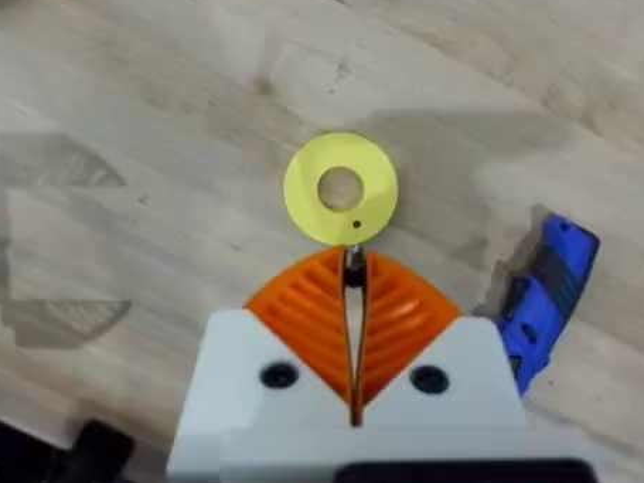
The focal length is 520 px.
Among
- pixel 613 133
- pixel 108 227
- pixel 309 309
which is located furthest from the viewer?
pixel 108 227

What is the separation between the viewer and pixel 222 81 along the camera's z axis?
404 millimetres

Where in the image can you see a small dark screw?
(355, 254)

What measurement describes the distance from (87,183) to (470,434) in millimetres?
393

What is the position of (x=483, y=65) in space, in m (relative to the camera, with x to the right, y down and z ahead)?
(0.124, -0.135, 0.392)

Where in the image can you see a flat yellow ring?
[340, 190]

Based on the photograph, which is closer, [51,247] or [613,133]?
[613,133]

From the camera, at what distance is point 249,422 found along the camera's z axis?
0.421 ft

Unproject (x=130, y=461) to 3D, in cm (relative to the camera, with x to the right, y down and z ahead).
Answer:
(-17.1, 19.7, 47.5)

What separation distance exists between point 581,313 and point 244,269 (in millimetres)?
283

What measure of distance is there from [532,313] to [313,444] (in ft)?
1.06

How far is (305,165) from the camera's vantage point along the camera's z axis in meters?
0.40

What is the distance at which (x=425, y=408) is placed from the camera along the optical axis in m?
0.13

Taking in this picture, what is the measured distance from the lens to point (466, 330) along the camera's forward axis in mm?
154

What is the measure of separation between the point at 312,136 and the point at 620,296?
0.940ft

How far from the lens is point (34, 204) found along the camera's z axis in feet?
1.42

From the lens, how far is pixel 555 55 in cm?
38.8

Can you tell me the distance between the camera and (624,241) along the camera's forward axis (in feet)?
1.36
